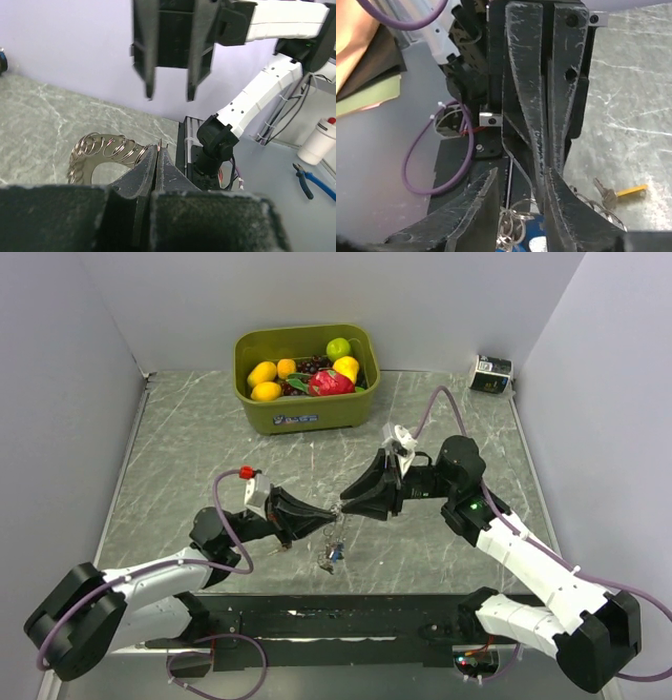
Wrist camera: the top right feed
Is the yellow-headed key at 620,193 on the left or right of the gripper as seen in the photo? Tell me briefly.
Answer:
Hmm, right.
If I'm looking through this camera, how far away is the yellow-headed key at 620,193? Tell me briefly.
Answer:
440 mm.
